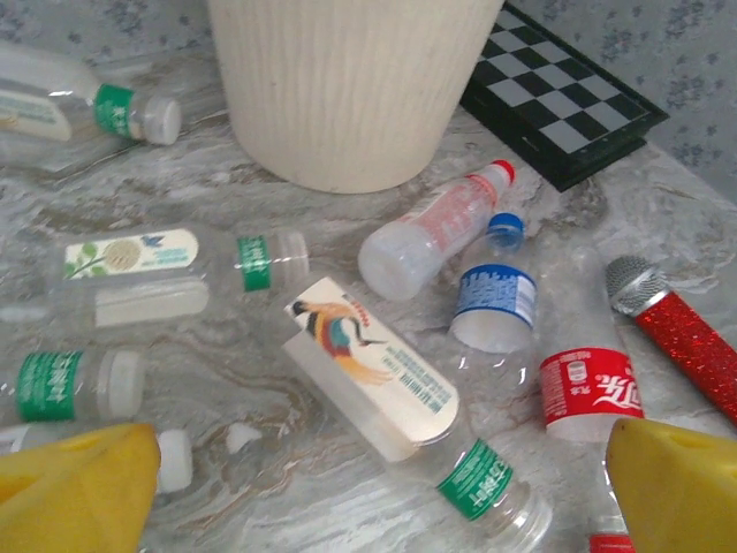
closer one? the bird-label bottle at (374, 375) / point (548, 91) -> The bird-label bottle at (374, 375).
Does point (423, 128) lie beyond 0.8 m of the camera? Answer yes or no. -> No.
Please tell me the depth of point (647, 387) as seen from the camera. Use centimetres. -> 36.2 cm.
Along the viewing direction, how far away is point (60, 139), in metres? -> 0.391 m.
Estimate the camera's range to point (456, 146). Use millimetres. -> 492 mm.
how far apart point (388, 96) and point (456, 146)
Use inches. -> 7.3 in.
